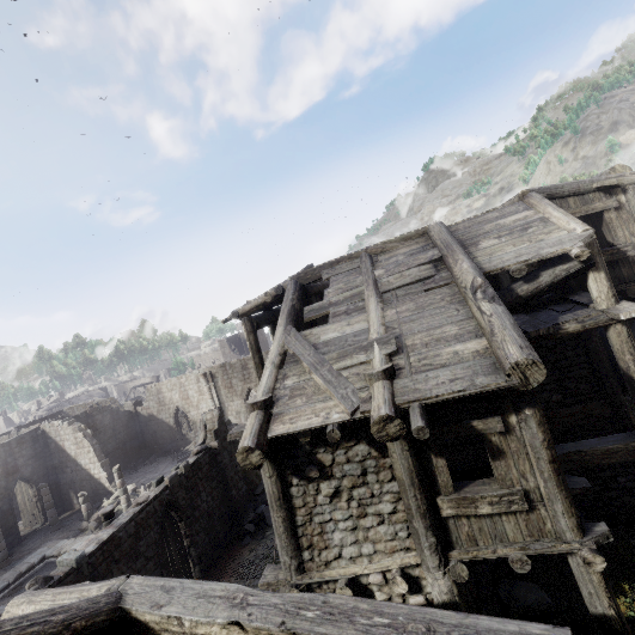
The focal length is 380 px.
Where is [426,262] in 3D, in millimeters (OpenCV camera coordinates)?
(2686, -1395, 9702)

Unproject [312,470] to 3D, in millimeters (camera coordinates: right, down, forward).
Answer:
(-120, 2871, 7451)

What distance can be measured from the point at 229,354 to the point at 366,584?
201ft

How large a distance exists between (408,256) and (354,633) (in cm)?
878

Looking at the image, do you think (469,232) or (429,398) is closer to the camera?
(429,398)

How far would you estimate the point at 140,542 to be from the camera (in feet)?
44.6

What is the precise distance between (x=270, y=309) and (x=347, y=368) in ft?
26.7

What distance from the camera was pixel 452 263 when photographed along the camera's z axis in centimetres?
889

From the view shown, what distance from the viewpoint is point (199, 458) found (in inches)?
692

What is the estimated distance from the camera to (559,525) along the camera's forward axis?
22.0 feet

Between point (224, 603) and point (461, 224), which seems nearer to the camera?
point (224, 603)

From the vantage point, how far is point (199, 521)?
16.6m

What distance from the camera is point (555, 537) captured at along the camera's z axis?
679cm

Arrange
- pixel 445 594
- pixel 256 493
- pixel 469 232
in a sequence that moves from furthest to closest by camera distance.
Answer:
pixel 256 493 > pixel 469 232 > pixel 445 594

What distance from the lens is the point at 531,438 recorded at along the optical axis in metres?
6.67

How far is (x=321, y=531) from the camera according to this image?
7582 mm

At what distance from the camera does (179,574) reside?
15.4 metres

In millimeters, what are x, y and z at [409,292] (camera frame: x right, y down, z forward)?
(2137, -612, 9167)

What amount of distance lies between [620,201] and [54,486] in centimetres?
3807

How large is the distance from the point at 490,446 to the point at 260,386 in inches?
175

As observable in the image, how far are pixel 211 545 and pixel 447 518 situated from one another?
44.3 ft

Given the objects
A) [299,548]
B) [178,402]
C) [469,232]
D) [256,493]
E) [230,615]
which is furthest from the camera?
[178,402]

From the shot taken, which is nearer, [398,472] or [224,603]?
[224,603]
